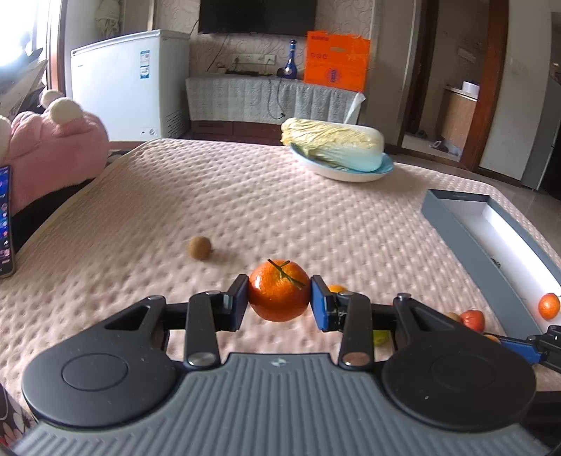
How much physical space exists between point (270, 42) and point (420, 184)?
6.229 feet

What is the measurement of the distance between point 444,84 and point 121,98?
3729mm

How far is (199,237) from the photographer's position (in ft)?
0.848

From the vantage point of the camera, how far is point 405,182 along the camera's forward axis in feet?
1.580

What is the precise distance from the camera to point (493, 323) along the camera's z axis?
7.91 inches

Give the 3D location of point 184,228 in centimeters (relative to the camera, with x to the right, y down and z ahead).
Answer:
(-11.4, 1.0, 30.0)

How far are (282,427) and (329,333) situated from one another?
7.03 inches

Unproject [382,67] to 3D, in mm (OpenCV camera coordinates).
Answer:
(841, -1243, 1753)

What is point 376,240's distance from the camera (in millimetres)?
316

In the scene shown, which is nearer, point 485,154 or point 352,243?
point 352,243

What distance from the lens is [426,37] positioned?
238.6cm

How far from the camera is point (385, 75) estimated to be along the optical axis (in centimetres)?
178.5

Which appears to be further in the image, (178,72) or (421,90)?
(421,90)

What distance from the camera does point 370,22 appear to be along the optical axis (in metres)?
1.572

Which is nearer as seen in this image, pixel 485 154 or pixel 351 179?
pixel 351 179

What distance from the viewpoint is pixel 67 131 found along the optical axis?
0.286 m

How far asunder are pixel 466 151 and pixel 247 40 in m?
2.453
